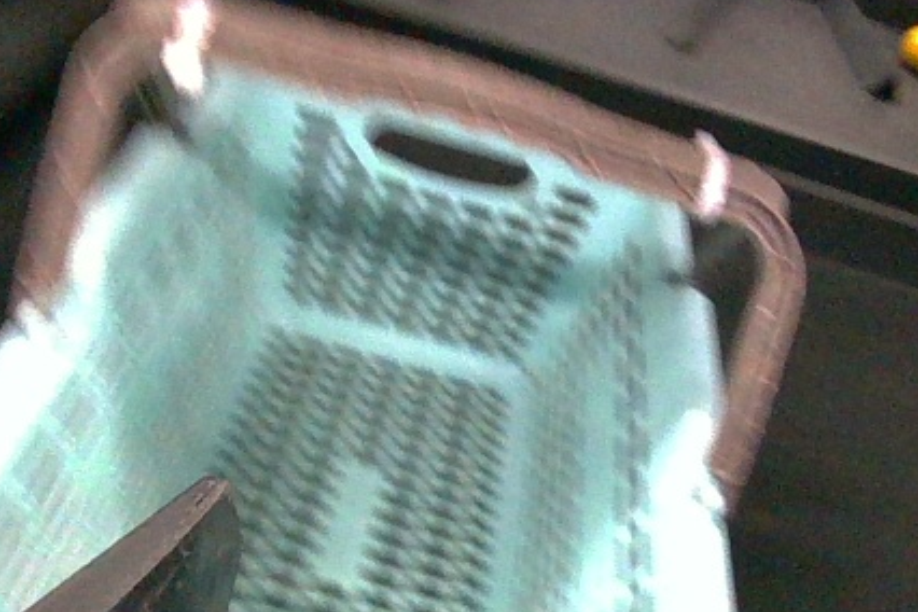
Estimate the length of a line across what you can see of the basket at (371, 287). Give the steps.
Real size ≈ 28.3 cm
Edges: (16, 316), (725, 553)
Size in the image = sqrt((725 - 16)^2 + (553 - 316)^2) = 748 px
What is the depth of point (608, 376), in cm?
49.6
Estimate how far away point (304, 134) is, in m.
0.517
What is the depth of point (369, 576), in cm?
49.9
